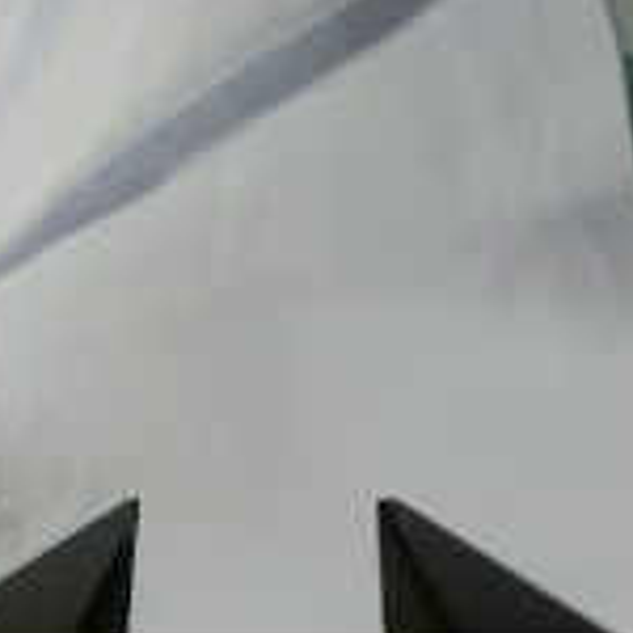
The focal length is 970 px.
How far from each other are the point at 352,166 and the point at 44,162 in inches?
6.15

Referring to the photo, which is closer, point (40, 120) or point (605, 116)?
point (605, 116)

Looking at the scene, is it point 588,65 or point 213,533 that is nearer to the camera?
point 588,65

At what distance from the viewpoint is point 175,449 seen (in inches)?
14.01

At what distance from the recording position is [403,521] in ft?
0.594

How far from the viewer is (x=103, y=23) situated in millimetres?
310

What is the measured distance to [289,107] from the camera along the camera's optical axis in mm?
264

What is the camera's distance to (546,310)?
225 mm

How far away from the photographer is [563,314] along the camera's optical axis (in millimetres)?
223

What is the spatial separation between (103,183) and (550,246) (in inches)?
6.92

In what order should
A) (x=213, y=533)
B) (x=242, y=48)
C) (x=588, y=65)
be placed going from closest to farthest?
(x=588, y=65), (x=242, y=48), (x=213, y=533)

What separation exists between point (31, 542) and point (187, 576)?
13.8 centimetres

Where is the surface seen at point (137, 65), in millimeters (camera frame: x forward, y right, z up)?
(305, -57, 79)

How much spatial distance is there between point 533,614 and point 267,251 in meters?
0.166

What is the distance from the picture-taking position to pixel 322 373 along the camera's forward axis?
28.6 cm

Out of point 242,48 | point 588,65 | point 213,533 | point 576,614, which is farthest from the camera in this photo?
point 213,533

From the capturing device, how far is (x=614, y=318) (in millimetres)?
215

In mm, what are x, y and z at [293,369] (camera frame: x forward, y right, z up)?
(296, -7, -16)

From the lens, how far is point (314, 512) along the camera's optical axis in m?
0.309

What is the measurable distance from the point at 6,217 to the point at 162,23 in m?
0.141

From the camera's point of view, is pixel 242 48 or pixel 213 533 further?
pixel 213 533

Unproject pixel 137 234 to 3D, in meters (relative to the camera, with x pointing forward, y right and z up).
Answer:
(0.332, -0.062, 0.029)

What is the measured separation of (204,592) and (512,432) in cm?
17.4
